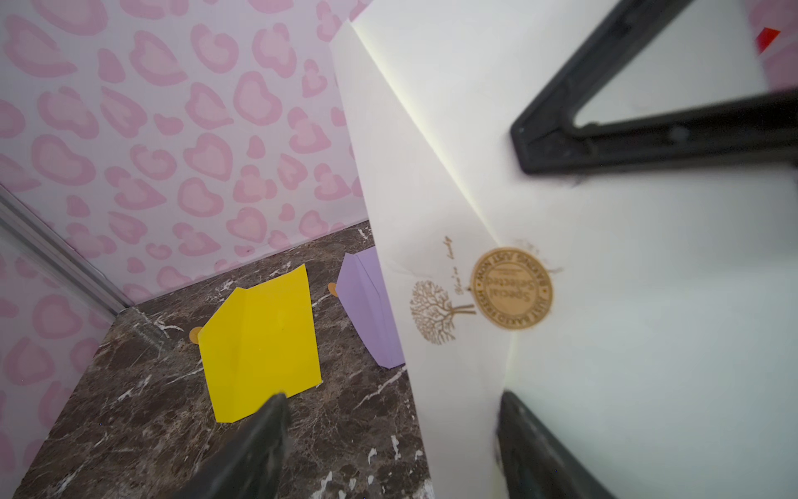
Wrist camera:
* **EE vertical move in image to aim at the round gold seal at (512, 288):** up
* **the round gold seal at (512, 288) left-right offset from the fingertips (cm; use signs: + is right):** 3.7
* **the round gold seal at (512, 288) offset from the fingertips along pointing direction (cm):** 0.8
